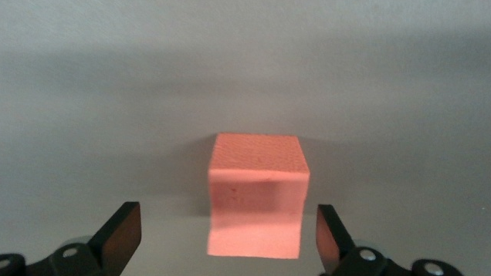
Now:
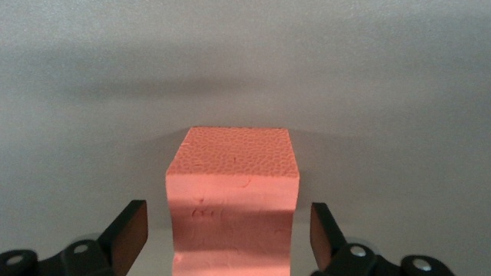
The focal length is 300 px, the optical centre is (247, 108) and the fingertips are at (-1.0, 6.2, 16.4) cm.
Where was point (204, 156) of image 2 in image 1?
[235, 156]
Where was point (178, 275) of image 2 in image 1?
[212, 248]
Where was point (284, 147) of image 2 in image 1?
[296, 151]
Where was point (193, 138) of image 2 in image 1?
[223, 142]
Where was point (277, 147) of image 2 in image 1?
[290, 150]
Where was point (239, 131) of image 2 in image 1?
[258, 137]
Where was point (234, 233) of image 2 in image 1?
[257, 215]
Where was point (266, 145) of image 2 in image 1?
[281, 148]
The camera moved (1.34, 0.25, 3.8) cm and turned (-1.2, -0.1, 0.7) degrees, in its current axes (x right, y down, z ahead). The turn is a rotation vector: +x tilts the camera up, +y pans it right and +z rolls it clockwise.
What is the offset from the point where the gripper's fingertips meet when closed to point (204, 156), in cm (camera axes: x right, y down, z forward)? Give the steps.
Same point in image 1: (235, 156)
Lens distortion: small
With the camera's turn undone = (235, 156) rotated by (1.2, 0.1, -0.7) degrees = (236, 150)
Parallax in x = 236 - 204 = 32 px
Pixels from centre = 236 - 247 = -11 px
Depth = (focal length × move right - pixels from centre × move ahead) / parallax = (300 × 1.34 - (-11) × 3.8) / 32 = (402 - (-41.8)) / 32 = 443.8 / 32 = 13.9 cm
Right of the camera = (x - centre x) × depth / focal length = (204 - 247) × 13.9 / 300 = -2.0 cm
Down from the camera = (y - centre y) × depth / focal length = (156 - 108) × 13.9 / 300 = 2.2 cm
From the fingertips = (right, down, depth) - fingertips = (-2.0, 2.2, 13.9) - (-1.0, 6.2, 16.4) = (-1.0, -4.0, -2.5) cm
Is that point where the fingertips would close? no
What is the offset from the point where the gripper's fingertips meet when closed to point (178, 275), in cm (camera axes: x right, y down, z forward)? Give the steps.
Same point in image 1: (212, 248)
Lens distortion: small
With the camera's turn undone = (212, 248) rotated by (1.2, 0.1, -0.7) degrees = (215, 241)
Parallax in x = 215 - 178 = 37 px
Pixels from centre = 215 - 247 = -32 px
Depth = (focal length × move right - pixels from centre × move ahead) / parallax = (300 × 1.34 - (-32) × 3.8) / 37 = (402 - (-121.6)) / 37 = 523.6 / 37 = 14.2 cm
Right of the camera = (x - centre x) × depth / focal length = (178 - 247) × 14.2 / 300 = -3.3 cm
Down from the camera = (y - centre y) × depth / focal length = (275 - 108) × 14.2 / 300 = 7.9 cm
From the fingertips = (right, down, depth) - fingertips = (-3.3, 7.9, 14.2) - (-1.0, 6.2, 16.4) = (-2.3, 1.7, -2.2) cm
Is that point where the fingertips would close? maybe
